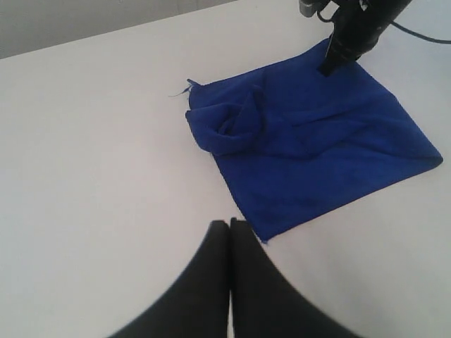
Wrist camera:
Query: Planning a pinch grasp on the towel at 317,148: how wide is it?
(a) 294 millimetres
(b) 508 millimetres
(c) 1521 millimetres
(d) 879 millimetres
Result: (a)
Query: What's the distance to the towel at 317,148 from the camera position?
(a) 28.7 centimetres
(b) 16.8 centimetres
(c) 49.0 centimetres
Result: (c)
